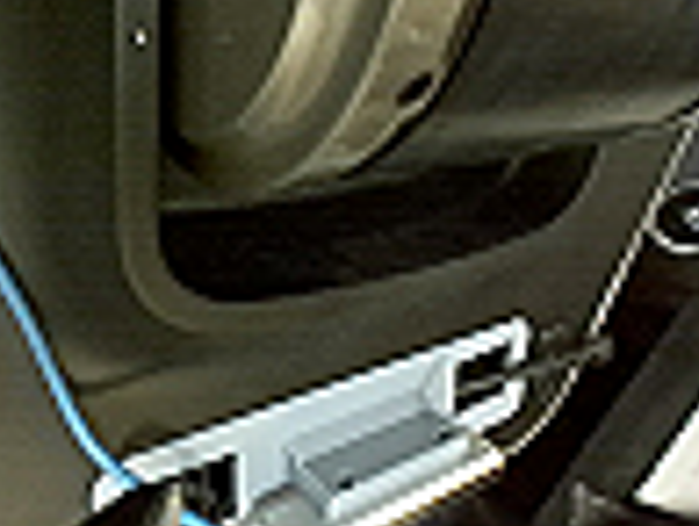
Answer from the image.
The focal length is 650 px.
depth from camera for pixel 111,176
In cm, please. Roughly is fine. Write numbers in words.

fifteen centimetres

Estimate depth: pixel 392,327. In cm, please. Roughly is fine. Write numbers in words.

twenty-six centimetres

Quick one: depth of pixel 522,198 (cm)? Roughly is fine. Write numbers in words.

twenty-eight centimetres

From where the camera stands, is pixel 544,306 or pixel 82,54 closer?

pixel 82,54

